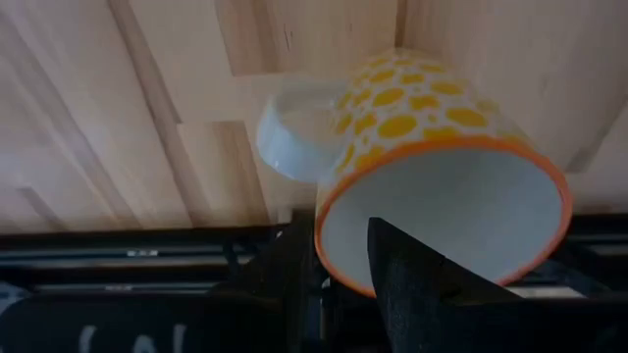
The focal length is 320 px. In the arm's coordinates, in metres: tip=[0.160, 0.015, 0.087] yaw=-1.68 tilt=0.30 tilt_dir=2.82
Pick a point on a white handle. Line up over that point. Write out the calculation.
White handle: pixel (297, 158)
Where the gripper would land: (345, 222)
Error right in the picture ≈ -0.017 m
Error up in the picture ≈ 0.020 m
Picture right, in the arm's axes = (cos(yaw), sin(yaw)) = (cos(-1.68), sin(-1.68)) = (-0.109, -0.994)
Picture up, in the arm's axes = (-sin(yaw), cos(yaw)) = (0.994, -0.109)
Move = error right · picture right + error up · picture up = -0.017 · (-0.109, -0.994) + 0.020 · (0.994, -0.109) = (0.022, 0.015) m
Goal = tip + move = (0.160, 0.015) + (0.022, 0.015) = (0.182, 0.030) m
Length of the move = √(0.022² + 0.015²) = 0.027 m
Lined up to begin with (within 0.02 m)? 0.027 ≥ 0.02, so no
